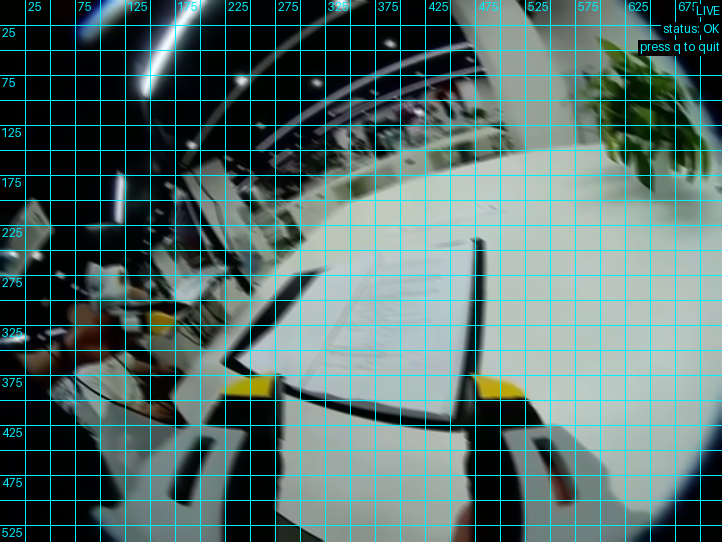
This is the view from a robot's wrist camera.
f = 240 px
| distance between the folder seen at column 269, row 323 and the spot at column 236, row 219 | 172 inches |
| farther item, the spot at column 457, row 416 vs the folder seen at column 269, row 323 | the folder seen at column 269, row 323 |
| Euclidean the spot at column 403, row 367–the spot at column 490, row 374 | 4 inches |
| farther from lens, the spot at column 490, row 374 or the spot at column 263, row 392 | the spot at column 490, row 374 |
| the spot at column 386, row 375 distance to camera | 9 inches |
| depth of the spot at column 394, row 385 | 9 inches |
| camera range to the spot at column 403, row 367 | 9 inches |
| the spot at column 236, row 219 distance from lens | 156 inches |
